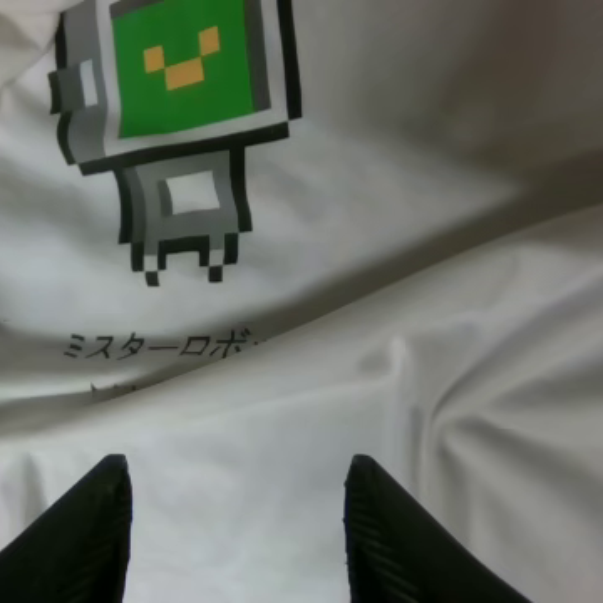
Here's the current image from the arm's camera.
Query: Under 0.1 m from my fingertips to the small dark lettering @ 154,349? True or false?
Result: false
